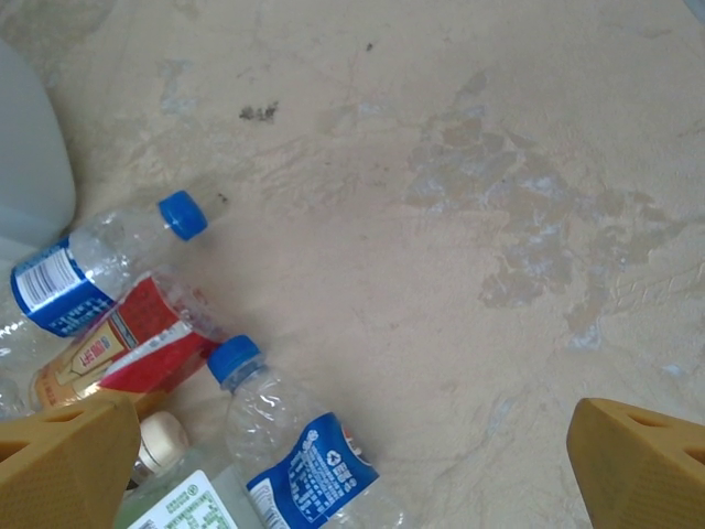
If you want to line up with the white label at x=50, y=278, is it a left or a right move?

left

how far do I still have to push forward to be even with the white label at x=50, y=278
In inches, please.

6.0 in

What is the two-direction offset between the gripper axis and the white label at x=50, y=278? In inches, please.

7.1 in to the left / 2.0 in down

